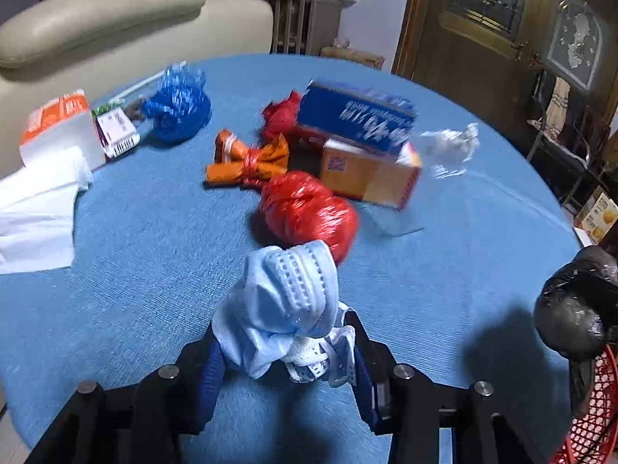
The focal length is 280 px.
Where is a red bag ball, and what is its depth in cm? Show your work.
Location: (306, 212)
Endpoints: (261, 193), (356, 233)
Size in pixels = √((356 - 261)² + (233 - 193)²) = 103 px
Physical size ≈ 6.7 cm
Distance = focal length · physical size / size in pixels = 280 · 6.7 / 103 = 18.2 cm
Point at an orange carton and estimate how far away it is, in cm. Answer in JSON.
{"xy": [370, 175], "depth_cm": 21.9}
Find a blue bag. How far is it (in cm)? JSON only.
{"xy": [178, 107], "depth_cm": 25.0}
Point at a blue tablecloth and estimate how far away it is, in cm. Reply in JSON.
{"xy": [123, 299], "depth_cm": 16.3}
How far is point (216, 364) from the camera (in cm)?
9.0
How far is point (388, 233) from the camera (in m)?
0.217
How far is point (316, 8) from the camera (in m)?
1.414
